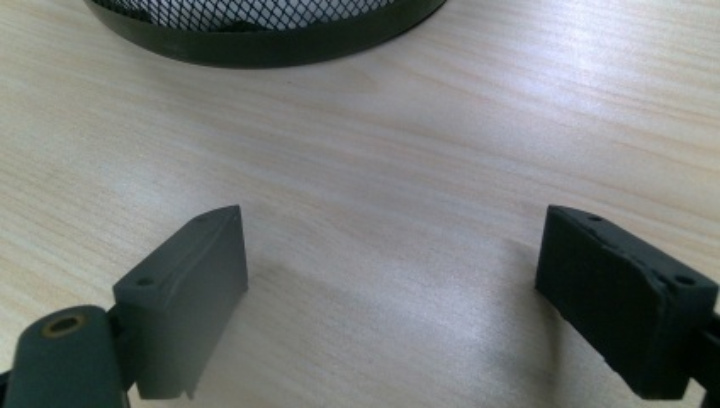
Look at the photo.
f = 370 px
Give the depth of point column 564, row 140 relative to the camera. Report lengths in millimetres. 130 millimetres
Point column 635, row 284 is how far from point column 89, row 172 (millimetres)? 151 millimetres
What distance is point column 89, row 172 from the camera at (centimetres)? 12.1 centimetres
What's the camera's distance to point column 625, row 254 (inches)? 2.6 inches
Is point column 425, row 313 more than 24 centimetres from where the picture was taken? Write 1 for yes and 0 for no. 0
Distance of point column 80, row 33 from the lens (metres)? 0.153 metres
